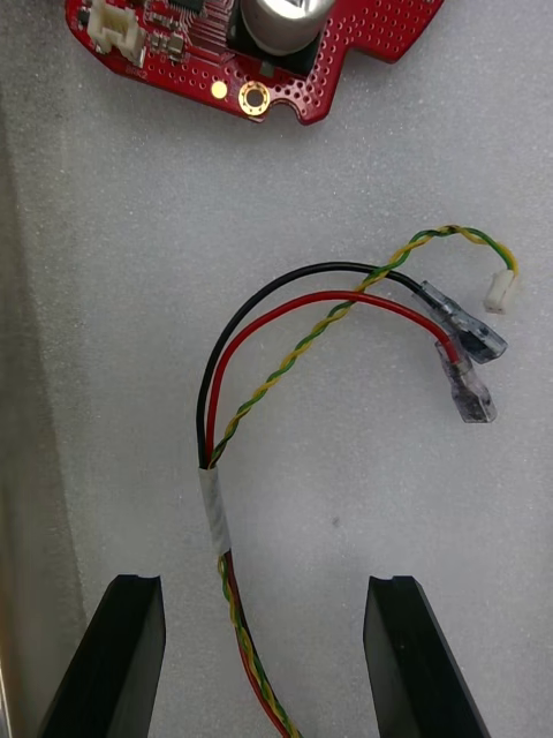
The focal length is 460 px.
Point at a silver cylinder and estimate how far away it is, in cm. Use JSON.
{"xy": [271, 27], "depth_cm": 7.4}
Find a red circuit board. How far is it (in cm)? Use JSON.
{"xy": [206, 65], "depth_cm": 8.6}
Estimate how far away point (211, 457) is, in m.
0.117
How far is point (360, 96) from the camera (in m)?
0.093
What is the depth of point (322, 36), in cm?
8.5
